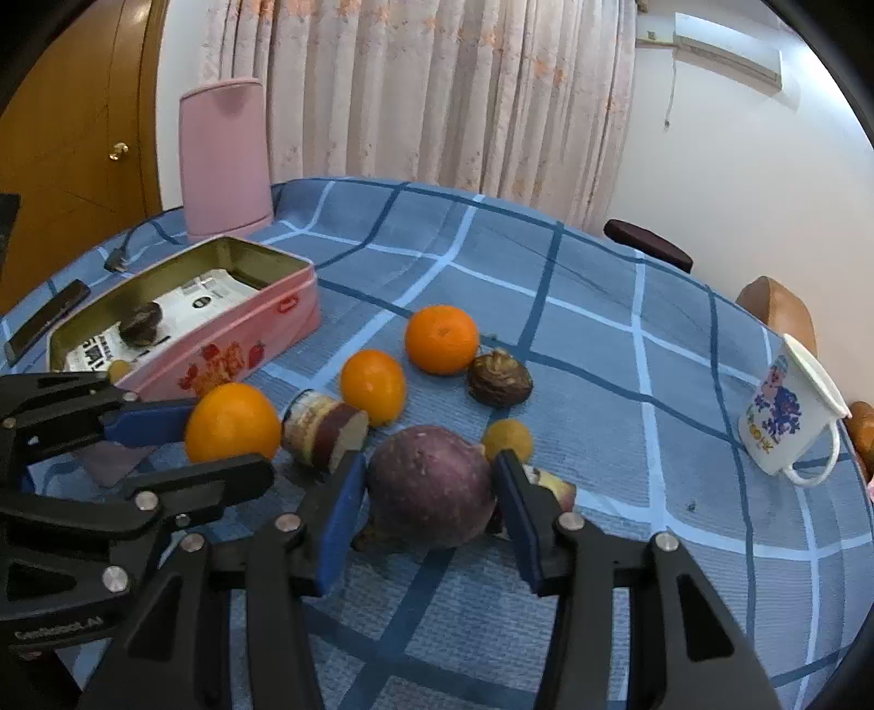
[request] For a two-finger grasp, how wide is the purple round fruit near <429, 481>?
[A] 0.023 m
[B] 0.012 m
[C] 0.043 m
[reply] C
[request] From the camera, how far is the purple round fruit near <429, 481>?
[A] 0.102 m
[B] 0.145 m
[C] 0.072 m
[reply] A
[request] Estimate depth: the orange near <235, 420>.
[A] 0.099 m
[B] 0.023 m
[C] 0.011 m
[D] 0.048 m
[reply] A
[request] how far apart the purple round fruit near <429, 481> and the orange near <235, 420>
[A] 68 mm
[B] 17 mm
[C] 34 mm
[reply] A
